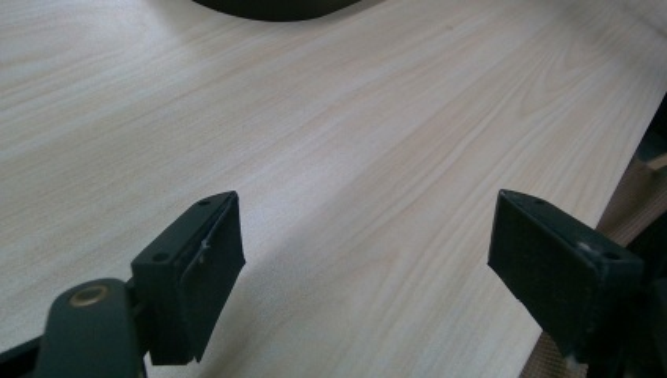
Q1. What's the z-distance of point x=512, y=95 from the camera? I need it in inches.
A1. 9.0

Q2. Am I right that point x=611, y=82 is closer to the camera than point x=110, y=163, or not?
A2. No

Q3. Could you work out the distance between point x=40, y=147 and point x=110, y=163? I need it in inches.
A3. 1.0

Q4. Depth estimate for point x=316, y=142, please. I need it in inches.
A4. 6.7

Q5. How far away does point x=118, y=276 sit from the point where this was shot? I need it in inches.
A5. 4.8

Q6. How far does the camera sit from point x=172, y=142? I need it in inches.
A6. 5.9

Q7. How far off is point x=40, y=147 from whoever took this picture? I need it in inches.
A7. 5.3

